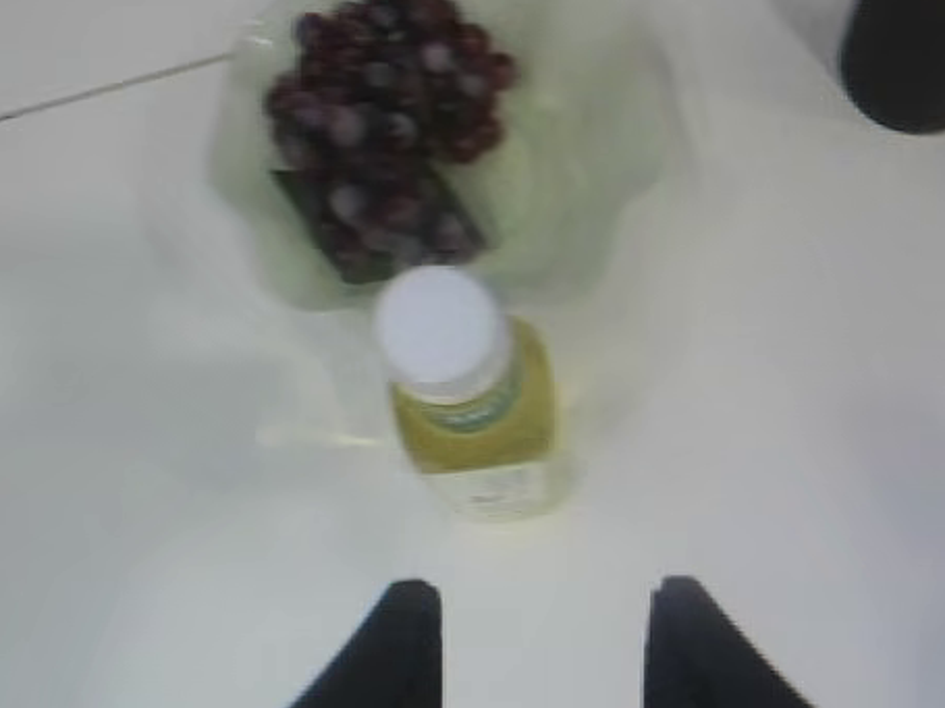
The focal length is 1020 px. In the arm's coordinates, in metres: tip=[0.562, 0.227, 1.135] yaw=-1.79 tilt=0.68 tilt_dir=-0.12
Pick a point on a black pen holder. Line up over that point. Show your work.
Black pen holder: at (925, 57)
Spot straight below the gripper: (589, 691)
Error right in the picture ≈ 0.156 m
Error up in the picture ≈ 0.276 m
Picture right, in the arm's axes = (cos(yaw), sin(yaw)) = (cos(-1.79), sin(-1.79)) = (-0.217, -0.976)
Picture up, in the arm's axes = (-sin(yaw), cos(yaw)) = (0.976, -0.217)
Move = error right × picture right + error up × picture up = 0.156 × (-0.217, -0.976) + 0.276 × (0.976, -0.217) = (0.236, -0.212) m
Target = tip + move = (0.562, 0.227) + (0.236, -0.212) = (0.798, 0.015) m
Length of the move = √(0.236² + (-0.212)²) = 0.317 m
Lined up already (within 0.02 m)? 0.317 ≥ 0.02, so no
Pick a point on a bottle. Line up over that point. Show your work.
Bottle: at (472, 383)
Spot straight below the gripper: (589, 691)
Error right in the picture ≈ -0.032 m
Error up in the picture ≈ 0.087 m
Picture right, in the arm's axes = (cos(yaw), sin(yaw)) = (cos(-1.79), sin(-1.79)) = (-0.217, -0.976)
Picture up, in the arm's axes = (-sin(yaw), cos(yaw)) = (0.976, -0.217)
Move = error right × picture right + error up × picture up = -0.032 × (-0.217, -0.976) + 0.087 × (0.976, -0.217) = (0.092, 0.012) m
Target = tip + move = (0.562, 0.227) + (0.092, 0.012) = (0.654, 0.239) m
Length of the move = √(0.092² + 0.012²) = 0.093 m
Lined up already (within 0.02 m)? 0.093 ≥ 0.02, so no
